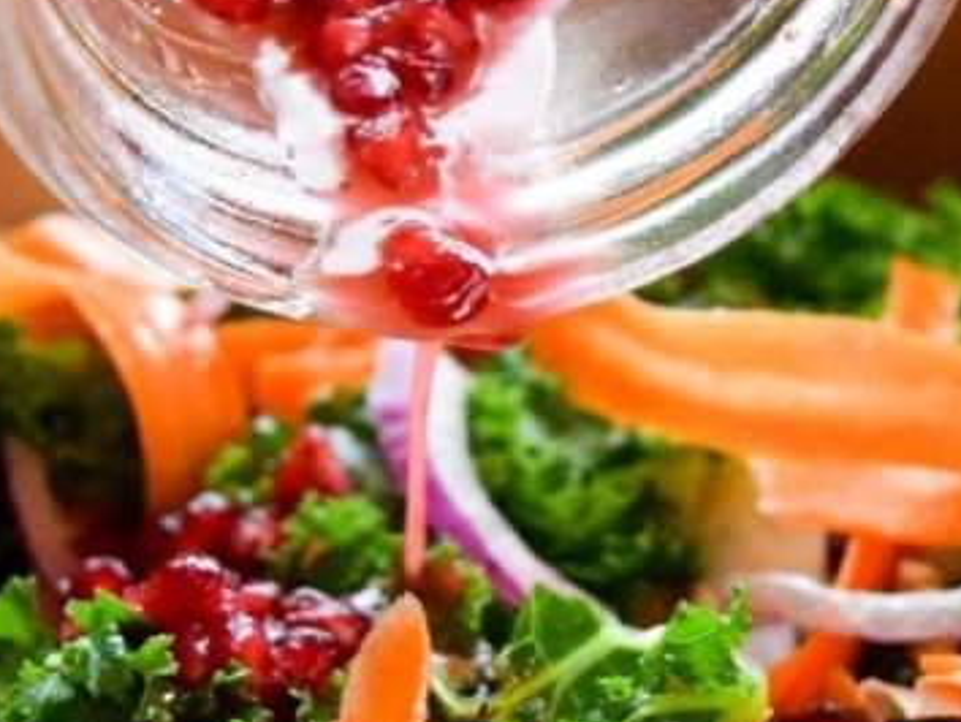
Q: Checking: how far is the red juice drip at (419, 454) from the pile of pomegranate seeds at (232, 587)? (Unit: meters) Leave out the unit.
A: 0.023
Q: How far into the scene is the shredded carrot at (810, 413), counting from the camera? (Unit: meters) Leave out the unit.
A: 0.316
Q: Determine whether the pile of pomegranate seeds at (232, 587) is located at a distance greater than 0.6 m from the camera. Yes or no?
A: No.
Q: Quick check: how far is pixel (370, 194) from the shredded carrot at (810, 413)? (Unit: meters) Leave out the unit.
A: 0.055
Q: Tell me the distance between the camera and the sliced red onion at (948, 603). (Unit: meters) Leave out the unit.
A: 0.311
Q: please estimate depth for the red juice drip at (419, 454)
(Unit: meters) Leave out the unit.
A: 0.304
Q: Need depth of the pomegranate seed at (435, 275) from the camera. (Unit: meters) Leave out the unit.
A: 0.281
